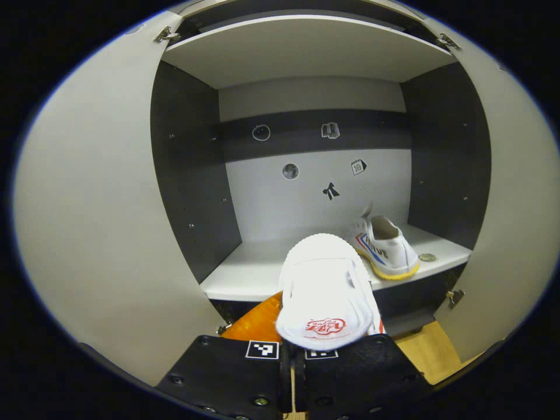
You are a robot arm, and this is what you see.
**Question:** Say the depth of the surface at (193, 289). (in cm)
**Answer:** 21.9

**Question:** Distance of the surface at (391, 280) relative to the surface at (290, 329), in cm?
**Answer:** 19.9

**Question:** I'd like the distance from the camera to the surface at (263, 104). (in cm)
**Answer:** 37.9

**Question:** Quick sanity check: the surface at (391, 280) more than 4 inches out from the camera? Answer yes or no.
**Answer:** yes

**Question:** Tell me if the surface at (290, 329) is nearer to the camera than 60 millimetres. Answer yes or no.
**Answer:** no

